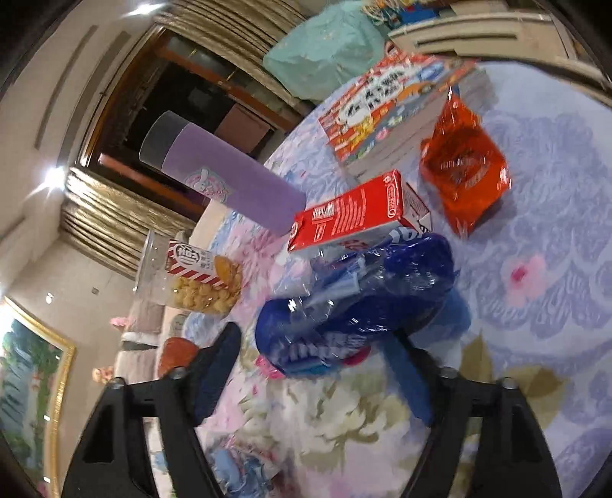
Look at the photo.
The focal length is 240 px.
the depth at point (322, 465) (mm)? Return JSON.
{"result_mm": 106}
Camera-to-point (384, 408) range (mm)? Return JSON.
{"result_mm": 101}
What depth does the camera see point (297, 81) at (mm)? Return JSON.
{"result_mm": 1542}
